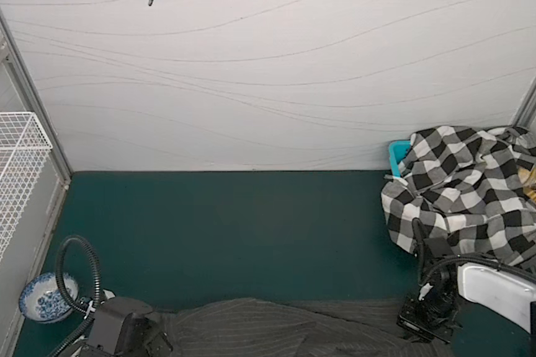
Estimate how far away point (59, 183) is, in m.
1.259
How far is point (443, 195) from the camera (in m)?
1.054
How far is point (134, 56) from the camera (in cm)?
102.2
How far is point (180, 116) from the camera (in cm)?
113.7
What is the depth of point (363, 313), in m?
0.949
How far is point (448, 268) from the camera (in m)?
0.708
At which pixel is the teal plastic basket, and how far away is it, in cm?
(397, 151), 116.8 cm
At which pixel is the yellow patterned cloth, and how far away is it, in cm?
(527, 177), 108.2 cm
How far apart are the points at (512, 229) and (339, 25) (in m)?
0.579
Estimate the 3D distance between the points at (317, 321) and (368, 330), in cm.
10.5
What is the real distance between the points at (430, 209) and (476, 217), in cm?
9.7
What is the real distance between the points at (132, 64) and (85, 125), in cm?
23.9
